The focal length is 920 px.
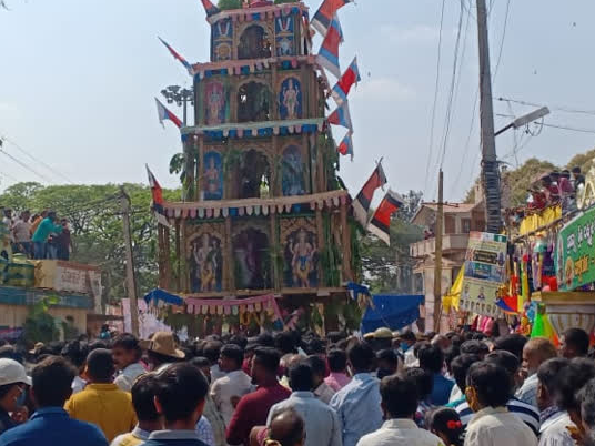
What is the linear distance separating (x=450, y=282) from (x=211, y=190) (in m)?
22.6

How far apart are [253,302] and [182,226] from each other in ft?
12.9

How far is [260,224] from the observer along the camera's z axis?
96.6ft

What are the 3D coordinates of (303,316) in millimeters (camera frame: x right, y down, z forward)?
(187, 2912, 28630)

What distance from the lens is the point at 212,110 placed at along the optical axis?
30.2 m

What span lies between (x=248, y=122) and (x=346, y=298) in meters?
6.73

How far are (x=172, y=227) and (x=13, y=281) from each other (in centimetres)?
553

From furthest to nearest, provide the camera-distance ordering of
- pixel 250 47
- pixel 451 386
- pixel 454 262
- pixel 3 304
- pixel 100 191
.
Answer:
pixel 100 191
pixel 454 262
pixel 250 47
pixel 3 304
pixel 451 386

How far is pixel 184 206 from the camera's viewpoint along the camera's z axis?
29.1 m

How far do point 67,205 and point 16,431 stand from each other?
2088 inches

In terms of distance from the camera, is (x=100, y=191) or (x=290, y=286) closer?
(x=290, y=286)

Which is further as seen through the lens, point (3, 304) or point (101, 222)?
point (101, 222)

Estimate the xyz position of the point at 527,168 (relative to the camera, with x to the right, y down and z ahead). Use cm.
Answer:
(1411, -337, 5667)

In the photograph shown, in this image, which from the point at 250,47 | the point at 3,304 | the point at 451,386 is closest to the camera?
the point at 451,386

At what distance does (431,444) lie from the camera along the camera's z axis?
4.85m

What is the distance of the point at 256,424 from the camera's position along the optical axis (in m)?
6.38

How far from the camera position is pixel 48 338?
26.7m

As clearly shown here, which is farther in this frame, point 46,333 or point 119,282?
point 119,282

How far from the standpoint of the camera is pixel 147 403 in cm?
413

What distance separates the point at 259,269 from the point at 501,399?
25297 millimetres

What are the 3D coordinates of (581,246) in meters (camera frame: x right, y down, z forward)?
(4.34, 0.36, 14.20)

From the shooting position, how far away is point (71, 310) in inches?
1200

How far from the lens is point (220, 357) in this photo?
8.33 m
